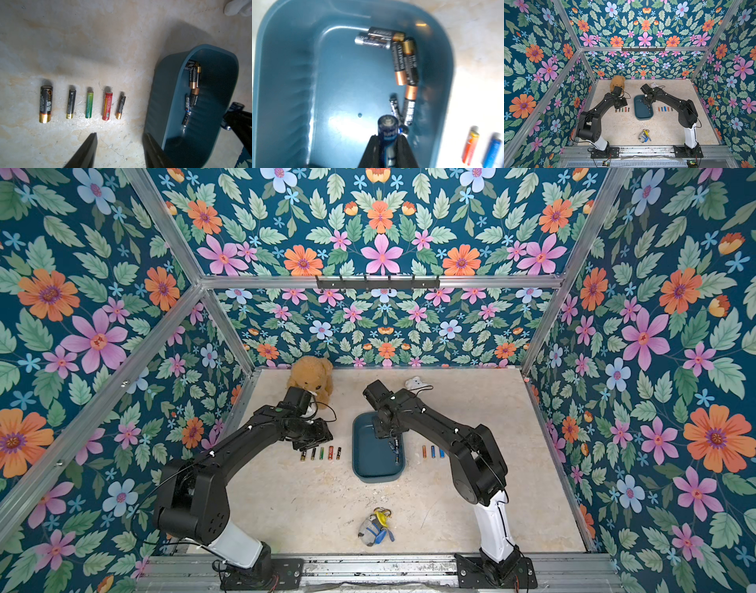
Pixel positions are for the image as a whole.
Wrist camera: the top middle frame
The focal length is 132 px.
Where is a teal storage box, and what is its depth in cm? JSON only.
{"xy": [282, 79], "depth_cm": 13.0}
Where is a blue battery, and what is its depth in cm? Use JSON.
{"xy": [387, 128], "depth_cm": 7.8}
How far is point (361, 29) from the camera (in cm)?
16.6
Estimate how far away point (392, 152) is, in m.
0.080
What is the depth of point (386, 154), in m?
0.080
